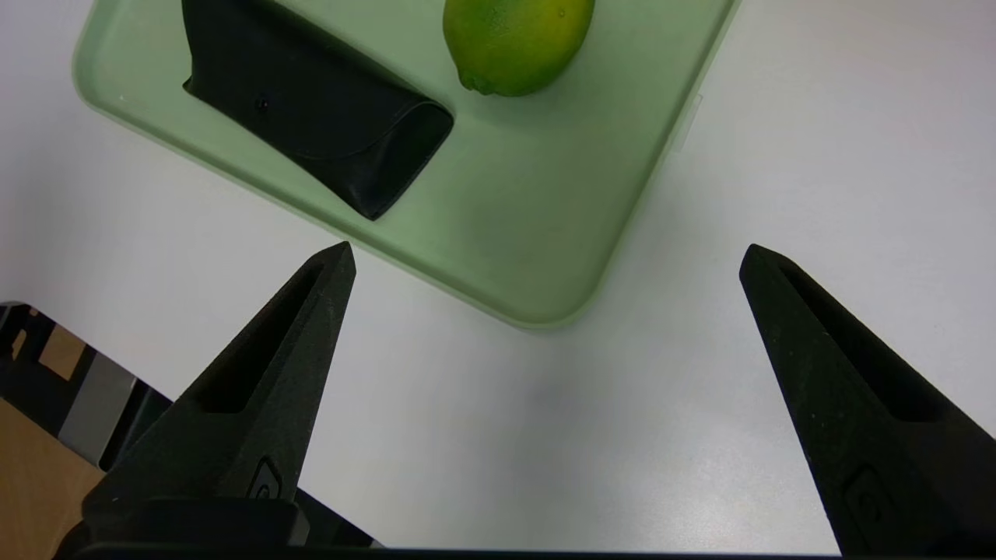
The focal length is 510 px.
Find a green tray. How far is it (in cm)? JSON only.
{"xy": [503, 226], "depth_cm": 26.6}
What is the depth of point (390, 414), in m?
0.28
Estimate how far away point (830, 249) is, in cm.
22.9
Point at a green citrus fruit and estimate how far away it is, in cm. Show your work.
Pixel: (513, 37)
Endpoints: (449, 48), (579, 48)
Apparent span = 579 - 449 = 130 px
Actual span: about 5.9 cm
Depth = focal length * actual span / apparent span = 510 * 5.9 / 130 = 23.1 cm
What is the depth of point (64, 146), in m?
0.35
